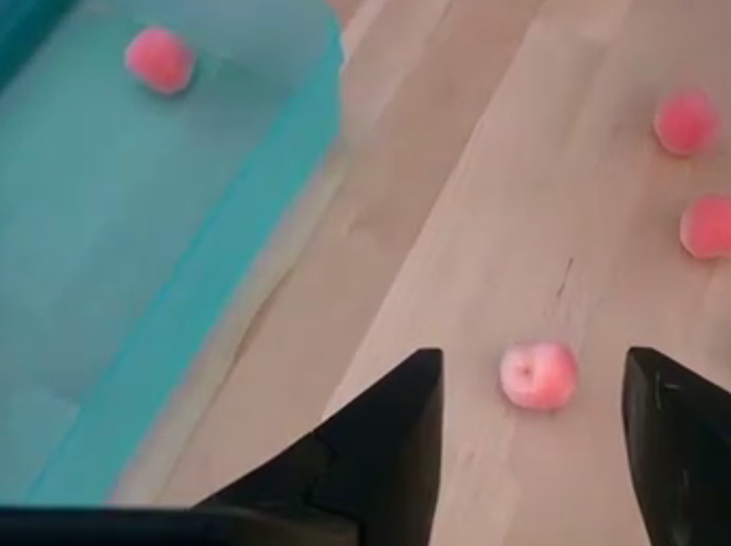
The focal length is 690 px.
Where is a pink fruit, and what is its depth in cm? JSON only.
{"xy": [537, 375], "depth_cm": 29.3}
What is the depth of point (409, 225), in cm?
34.3
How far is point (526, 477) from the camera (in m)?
0.301
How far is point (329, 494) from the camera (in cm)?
6.2
